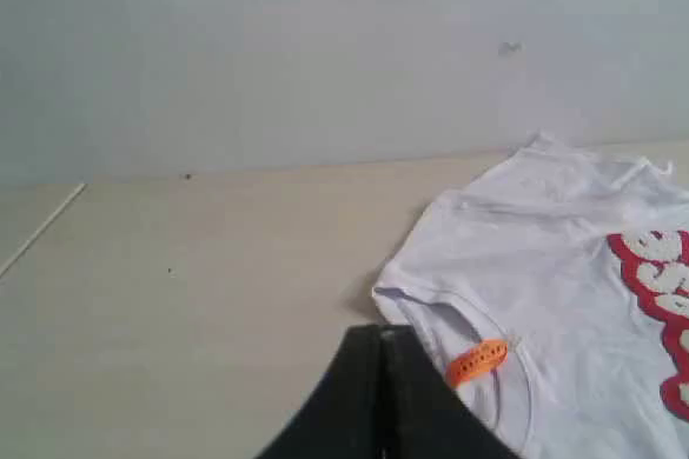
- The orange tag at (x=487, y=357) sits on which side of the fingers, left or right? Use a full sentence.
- The side of the gripper that the orange tag at (x=487, y=357) is on is the right.
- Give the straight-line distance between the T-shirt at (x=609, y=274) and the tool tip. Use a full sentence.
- Measured from the fingertips, the T-shirt at (x=609, y=274) is 37.2 cm away.
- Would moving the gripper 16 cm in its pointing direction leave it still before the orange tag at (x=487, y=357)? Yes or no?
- Yes.
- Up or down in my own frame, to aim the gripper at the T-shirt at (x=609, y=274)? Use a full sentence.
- In the gripper frame, the vertical direction toward the T-shirt at (x=609, y=274) is down.
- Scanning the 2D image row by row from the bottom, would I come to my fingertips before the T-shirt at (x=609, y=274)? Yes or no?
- Yes.
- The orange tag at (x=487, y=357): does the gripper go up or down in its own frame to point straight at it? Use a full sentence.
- In the gripper's frame, the vertical direction toward the orange tag at (x=487, y=357) is down.
